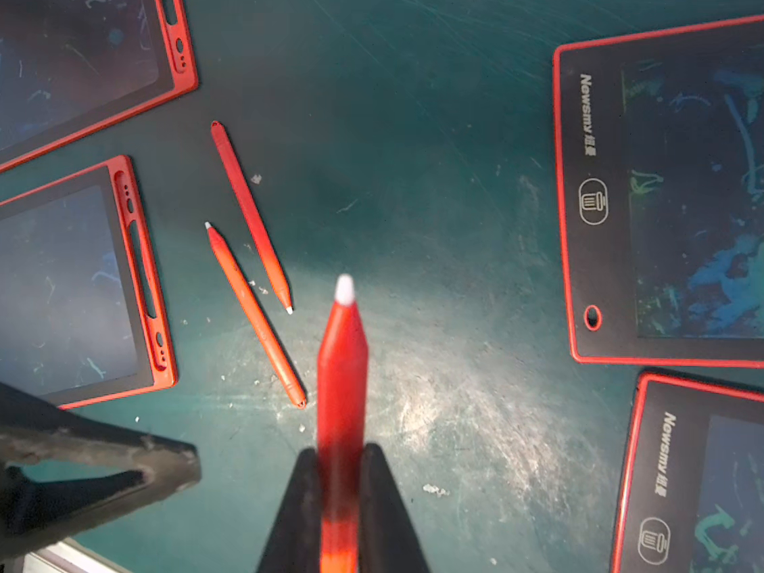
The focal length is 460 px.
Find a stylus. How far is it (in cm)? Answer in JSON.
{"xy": [241, 289], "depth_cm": 27.3}
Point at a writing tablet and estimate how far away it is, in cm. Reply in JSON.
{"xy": [34, 281], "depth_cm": 32.1}
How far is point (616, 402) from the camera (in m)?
0.221
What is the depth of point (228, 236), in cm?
28.0
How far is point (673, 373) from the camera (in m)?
0.215
